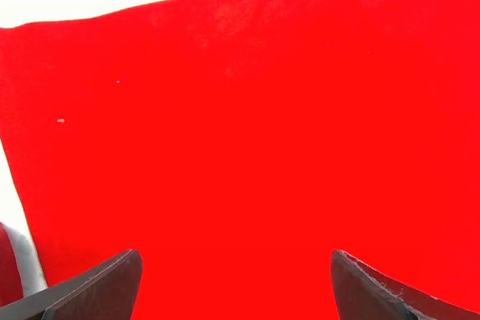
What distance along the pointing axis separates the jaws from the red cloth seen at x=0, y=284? 2.5 cm
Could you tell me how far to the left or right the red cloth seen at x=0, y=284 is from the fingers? 16.3 cm left
